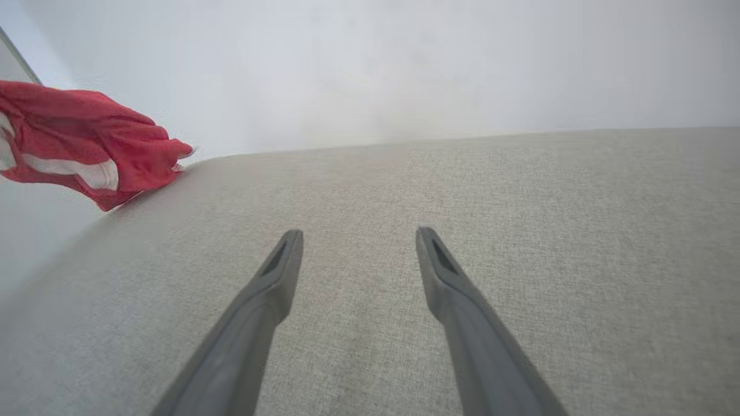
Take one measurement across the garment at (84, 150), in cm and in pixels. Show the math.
Actual size ≈ 13.0 cm
Edge pixels: (72, 188), (103, 95)
Apparent size = √((103 - 72)² + (188 - 95)²) = 98 px
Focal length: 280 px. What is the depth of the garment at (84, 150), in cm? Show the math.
Distance from the camera = focal length · actual size / apparent size = 280 · 13.0 / 98 = 37.1 cm
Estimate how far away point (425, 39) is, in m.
0.434
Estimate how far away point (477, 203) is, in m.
0.219
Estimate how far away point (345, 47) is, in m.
0.482
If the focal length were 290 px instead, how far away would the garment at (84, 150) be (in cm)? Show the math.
Distance from the camera = focal length · actual size / apparent size = 290 · 13.0 / 98 = 38.5 cm
